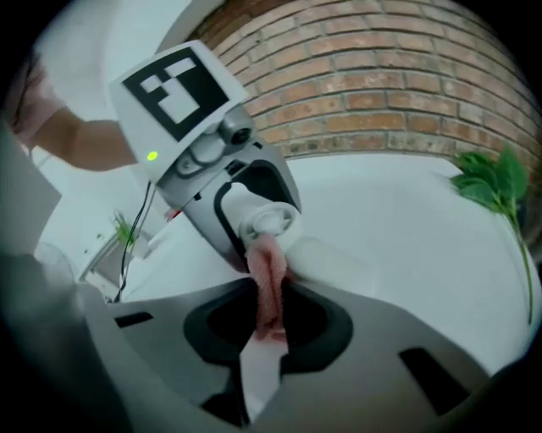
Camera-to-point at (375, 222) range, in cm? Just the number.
13.1
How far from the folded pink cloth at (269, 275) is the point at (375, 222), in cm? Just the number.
13.9
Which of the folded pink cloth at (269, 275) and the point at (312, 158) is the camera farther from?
point at (312, 158)
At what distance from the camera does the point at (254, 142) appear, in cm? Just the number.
11.9
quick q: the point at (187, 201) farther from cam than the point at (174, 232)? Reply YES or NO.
NO
